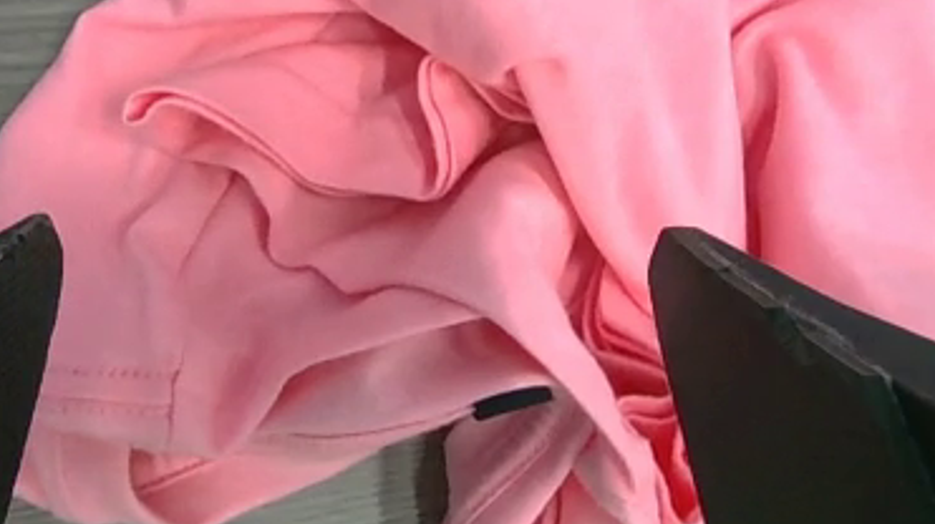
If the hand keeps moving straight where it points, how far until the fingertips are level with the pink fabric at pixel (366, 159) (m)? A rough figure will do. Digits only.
0.06
